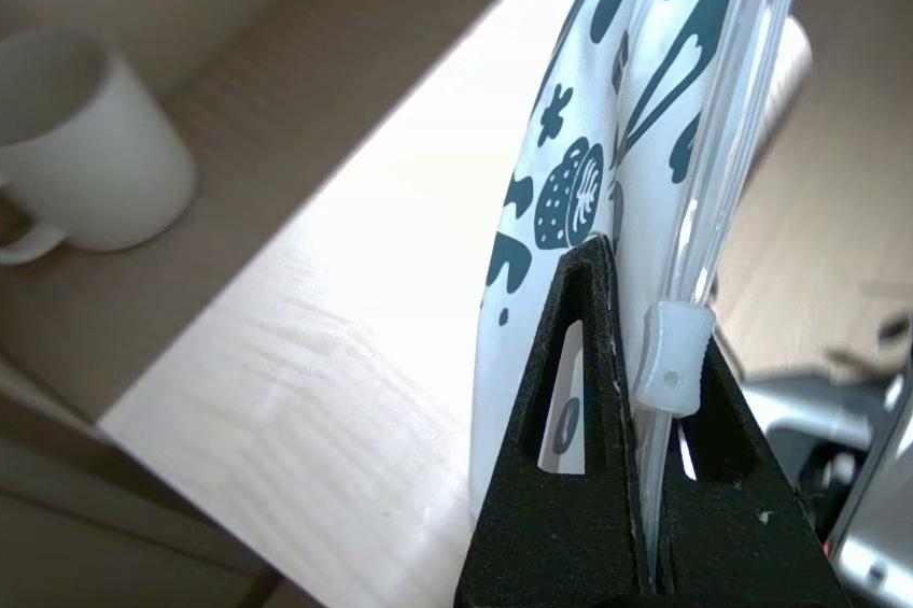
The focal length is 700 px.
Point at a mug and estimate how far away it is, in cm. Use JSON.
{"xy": [67, 142], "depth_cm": 33.7}
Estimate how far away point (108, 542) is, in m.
0.719
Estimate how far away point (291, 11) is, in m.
0.493
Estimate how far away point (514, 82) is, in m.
0.455
